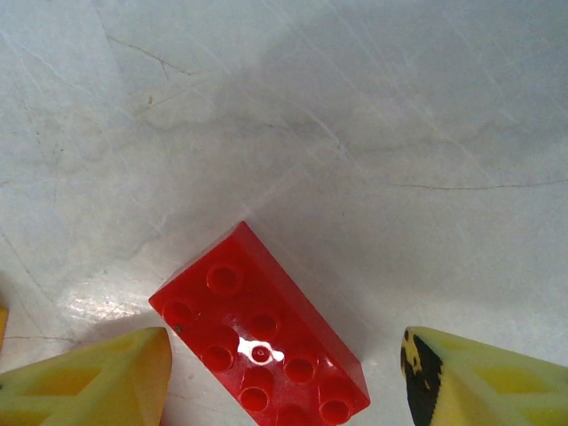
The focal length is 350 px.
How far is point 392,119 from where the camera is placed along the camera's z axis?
10.1cm

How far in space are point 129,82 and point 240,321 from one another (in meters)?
0.08

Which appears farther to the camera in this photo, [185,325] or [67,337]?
[67,337]

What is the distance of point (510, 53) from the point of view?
0.10 meters

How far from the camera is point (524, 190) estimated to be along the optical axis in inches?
4.04

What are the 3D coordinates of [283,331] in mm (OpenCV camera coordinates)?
(1, 32, 94)

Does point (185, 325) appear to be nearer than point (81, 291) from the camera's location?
Yes

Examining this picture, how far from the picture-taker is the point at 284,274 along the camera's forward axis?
0.357 feet

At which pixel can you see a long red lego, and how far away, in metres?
(262, 342), 0.095 metres

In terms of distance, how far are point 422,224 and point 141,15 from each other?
103mm

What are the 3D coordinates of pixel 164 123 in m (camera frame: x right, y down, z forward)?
(-0.035, -0.027, 0.105)

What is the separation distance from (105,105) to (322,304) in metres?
0.09

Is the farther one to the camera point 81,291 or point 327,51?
point 81,291

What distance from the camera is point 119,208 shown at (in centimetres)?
11.2

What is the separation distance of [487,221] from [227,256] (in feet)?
0.26

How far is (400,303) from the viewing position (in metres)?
0.11

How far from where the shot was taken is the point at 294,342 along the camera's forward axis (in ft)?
0.31

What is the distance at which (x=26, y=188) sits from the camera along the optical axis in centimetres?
11.2
